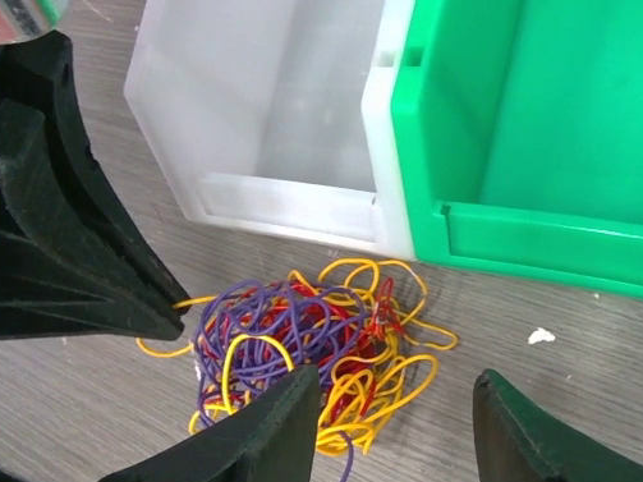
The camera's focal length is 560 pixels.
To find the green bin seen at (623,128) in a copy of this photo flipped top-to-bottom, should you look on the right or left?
Right
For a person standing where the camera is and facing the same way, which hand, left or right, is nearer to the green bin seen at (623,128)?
Right
